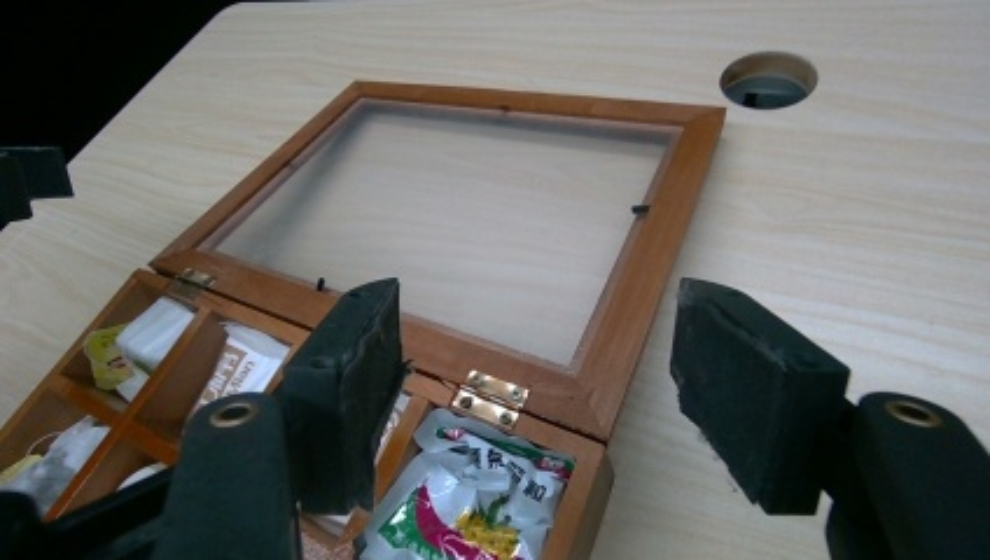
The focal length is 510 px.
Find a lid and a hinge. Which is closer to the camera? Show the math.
Lid: pixel (507, 197), depth ≈ 29.4 cm
Hinge: pixel (489, 397), depth ≈ 17.8 cm
Depths: 17.8 < 29.4
Closer to the camera: hinge
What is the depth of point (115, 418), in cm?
21.8
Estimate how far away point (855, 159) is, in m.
0.246
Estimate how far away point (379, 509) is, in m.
0.170
